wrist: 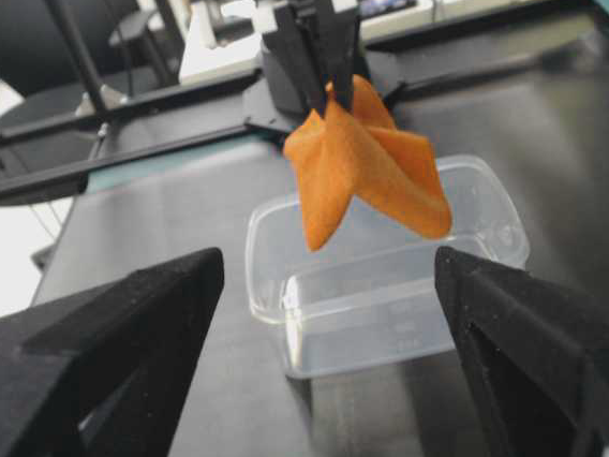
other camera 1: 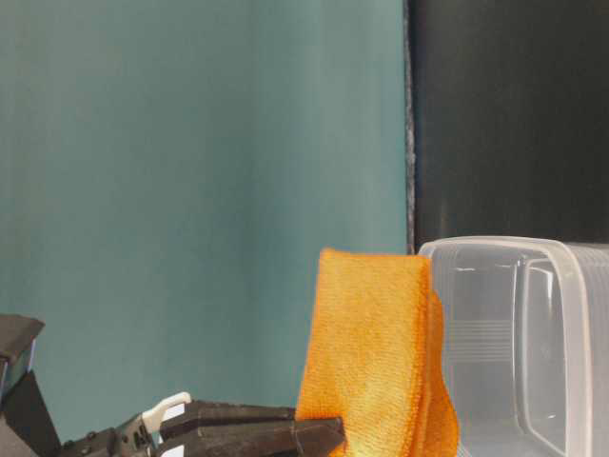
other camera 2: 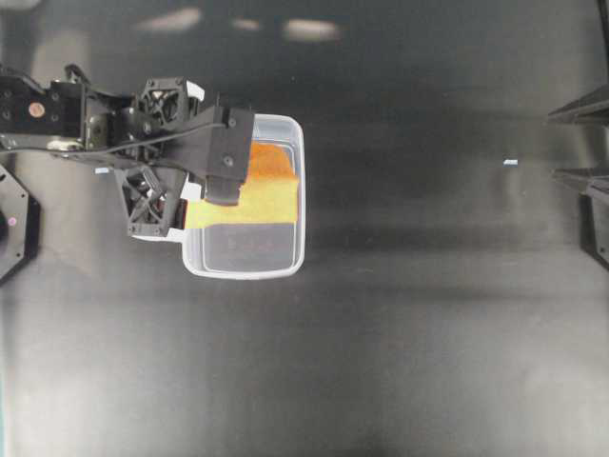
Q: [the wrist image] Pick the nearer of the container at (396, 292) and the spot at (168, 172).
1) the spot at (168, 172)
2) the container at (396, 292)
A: 2
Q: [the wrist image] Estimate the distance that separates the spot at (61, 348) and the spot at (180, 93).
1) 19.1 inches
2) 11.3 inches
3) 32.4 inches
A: 3
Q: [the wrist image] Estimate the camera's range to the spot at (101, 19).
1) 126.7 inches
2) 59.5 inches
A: 2
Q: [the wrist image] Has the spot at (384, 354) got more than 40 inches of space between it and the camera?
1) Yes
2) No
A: 2
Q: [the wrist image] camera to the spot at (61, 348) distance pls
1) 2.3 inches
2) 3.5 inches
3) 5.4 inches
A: 2
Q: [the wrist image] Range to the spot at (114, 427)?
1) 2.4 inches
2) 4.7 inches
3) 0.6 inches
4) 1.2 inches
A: 2
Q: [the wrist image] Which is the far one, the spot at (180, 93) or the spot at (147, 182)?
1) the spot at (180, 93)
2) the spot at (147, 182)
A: 1
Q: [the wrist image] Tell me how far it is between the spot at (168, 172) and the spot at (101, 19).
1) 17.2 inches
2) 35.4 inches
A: 2
